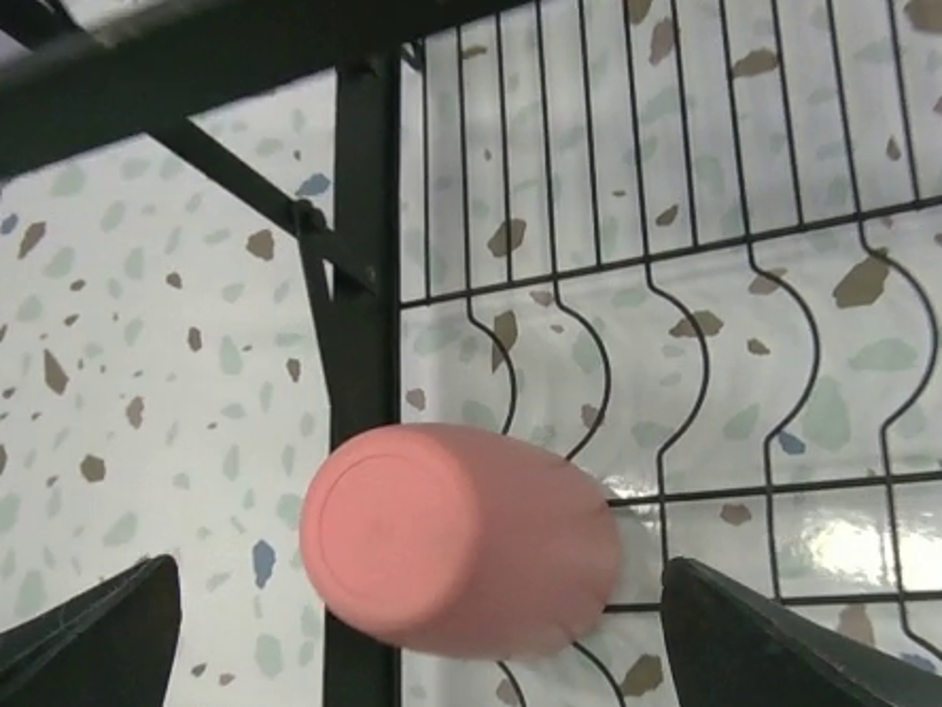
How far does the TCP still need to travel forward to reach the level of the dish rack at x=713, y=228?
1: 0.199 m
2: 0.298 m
1
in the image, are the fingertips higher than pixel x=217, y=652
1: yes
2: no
1
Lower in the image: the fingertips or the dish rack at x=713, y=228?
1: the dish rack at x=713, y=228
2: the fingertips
2
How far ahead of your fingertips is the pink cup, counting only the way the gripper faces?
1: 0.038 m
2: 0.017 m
1
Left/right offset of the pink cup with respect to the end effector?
0.008 m right
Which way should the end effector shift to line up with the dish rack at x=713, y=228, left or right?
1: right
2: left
1
